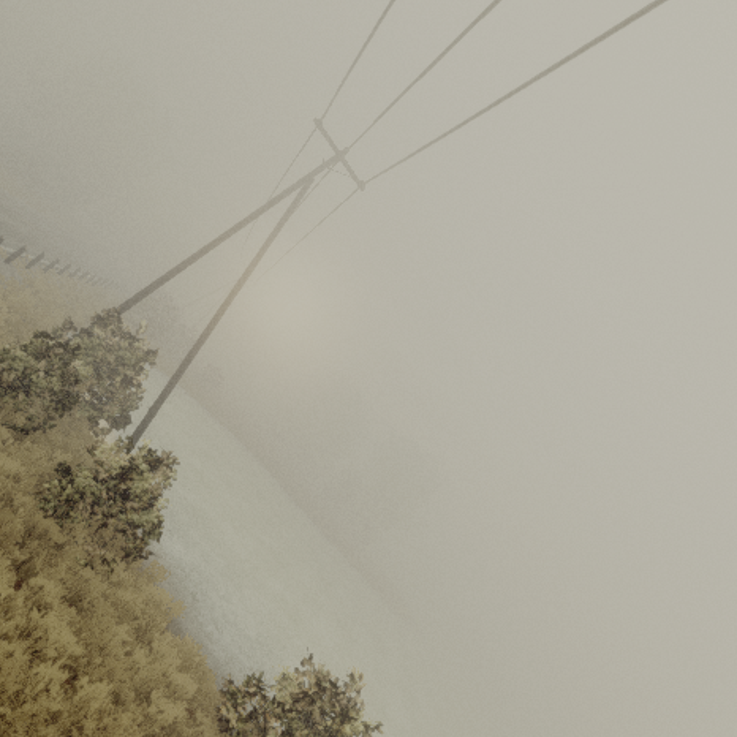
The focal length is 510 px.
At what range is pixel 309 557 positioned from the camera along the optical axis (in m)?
32.4

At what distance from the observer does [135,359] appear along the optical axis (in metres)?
13.0

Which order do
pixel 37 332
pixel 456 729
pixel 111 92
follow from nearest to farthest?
pixel 37 332
pixel 456 729
pixel 111 92

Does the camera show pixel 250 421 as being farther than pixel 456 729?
Yes

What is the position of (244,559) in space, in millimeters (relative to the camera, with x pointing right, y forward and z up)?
(-4882, 19382, -7338)

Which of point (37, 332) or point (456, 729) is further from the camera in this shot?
point (456, 729)

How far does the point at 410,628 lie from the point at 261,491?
24931mm

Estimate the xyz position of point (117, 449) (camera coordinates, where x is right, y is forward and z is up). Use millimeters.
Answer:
(-4824, 9388, -1554)

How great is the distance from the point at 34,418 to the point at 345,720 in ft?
27.6

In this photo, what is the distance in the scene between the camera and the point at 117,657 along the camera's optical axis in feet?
24.5

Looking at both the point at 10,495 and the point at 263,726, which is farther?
the point at 10,495

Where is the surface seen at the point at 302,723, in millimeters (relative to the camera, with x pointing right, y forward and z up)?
(-1033, 7705, -5354)

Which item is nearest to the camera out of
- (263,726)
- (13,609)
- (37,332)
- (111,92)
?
(13,609)

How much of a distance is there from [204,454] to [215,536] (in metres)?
10.3
